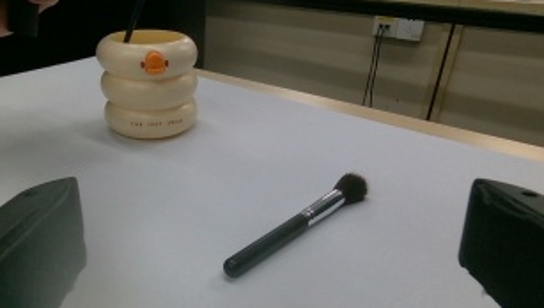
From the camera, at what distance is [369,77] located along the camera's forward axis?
1564 millimetres

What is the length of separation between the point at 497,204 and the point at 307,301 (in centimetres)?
15.9

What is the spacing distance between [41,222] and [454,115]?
63.50 inches

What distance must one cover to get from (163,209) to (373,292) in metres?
0.16

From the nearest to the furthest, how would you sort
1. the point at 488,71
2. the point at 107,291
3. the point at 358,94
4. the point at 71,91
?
the point at 107,291, the point at 71,91, the point at 488,71, the point at 358,94

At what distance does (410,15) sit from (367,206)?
920 mm

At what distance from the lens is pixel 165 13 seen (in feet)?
4.36

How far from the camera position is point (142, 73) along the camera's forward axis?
0.36 metres

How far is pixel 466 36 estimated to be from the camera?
54.78 inches

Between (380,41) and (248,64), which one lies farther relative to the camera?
(248,64)

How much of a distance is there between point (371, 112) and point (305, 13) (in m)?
1.14

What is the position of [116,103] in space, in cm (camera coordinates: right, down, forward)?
(-15.9, -5.2, 38.1)

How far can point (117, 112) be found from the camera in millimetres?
387

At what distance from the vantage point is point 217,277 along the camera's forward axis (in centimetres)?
23.4

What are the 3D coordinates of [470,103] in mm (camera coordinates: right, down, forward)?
(712, -181, 1463)

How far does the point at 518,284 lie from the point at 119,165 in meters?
0.33

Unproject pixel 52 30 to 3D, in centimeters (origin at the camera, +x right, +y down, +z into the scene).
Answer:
(-58.9, -33.1, 98.6)

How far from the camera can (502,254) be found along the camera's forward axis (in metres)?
0.09

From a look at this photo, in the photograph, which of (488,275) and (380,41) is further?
(380,41)

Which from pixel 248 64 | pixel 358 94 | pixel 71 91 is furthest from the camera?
pixel 248 64

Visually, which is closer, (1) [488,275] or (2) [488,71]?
(1) [488,275]

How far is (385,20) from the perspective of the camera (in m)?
1.44

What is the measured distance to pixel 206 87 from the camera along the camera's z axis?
1.851ft
